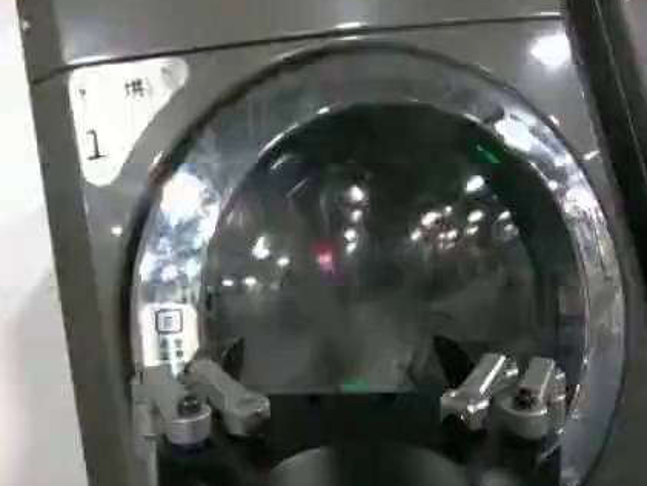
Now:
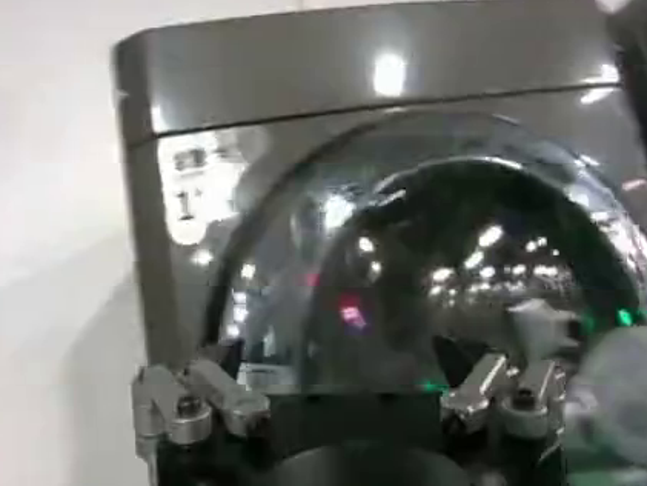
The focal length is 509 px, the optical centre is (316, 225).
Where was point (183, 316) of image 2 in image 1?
[97, 261]
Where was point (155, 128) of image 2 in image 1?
[63, 59]
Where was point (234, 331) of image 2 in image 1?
[151, 275]
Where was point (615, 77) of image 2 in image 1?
[558, 10]
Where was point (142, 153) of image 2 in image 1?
[48, 87]
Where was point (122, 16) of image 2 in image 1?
out of view
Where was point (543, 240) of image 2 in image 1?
[481, 177]
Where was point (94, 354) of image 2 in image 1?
[39, 322]
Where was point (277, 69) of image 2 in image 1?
out of view
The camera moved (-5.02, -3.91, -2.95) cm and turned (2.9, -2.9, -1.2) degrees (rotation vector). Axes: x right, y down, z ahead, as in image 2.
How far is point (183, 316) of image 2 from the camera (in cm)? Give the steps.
Same point in image 1: (97, 261)
Lens distortion: small
Corrected for the turn = (97, 261) rotated by (-2.9, 2.9, 1.2) degrees = (125, 282)
Shift in x = 125 - 183 = -58 px
Pixels from centre = 125 - 316 = -191 px
Depth = (focal length * move right - pixels from centre * move ahead) / shift = (509 * (-5.02) - (-191) * (-2.95)) / (-58) = (-2555.18 - 563.45) / (-58) = -3118.63 / (-58) = 53.8 cm
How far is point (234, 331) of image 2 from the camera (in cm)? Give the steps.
Same point in image 1: (151, 275)
Lens distortion: small
Corrected for the turn = (151, 275) rotated by (-2.9, 2.9, 1.2) degrees = (177, 297)
Shift in x = 177 - 234 = -57 px
Pixels from centre = 177 - 316 = -139 px
Depth = (focal length * move right - pixels from centre * move ahead) / shift = (509 * (-5.02) - (-139) * (-2.95)) / (-57) = (-2555.18 - 410.05) / (-57) = -2965.23 / (-57) = 52.0 cm
